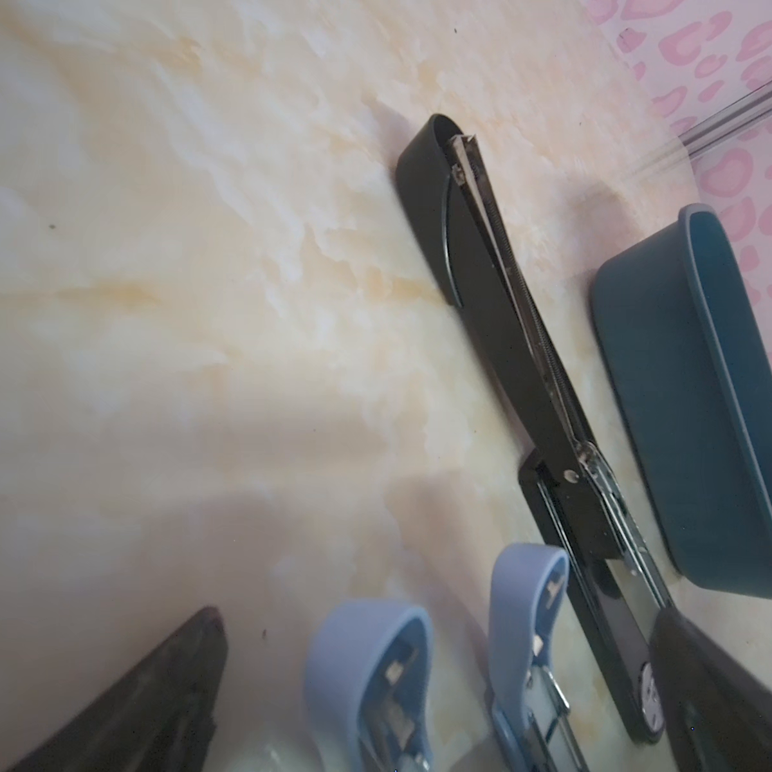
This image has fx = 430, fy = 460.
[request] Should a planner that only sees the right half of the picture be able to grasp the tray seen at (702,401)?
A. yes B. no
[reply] A. yes
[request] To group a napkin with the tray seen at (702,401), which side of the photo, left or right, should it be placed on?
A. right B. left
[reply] A. right
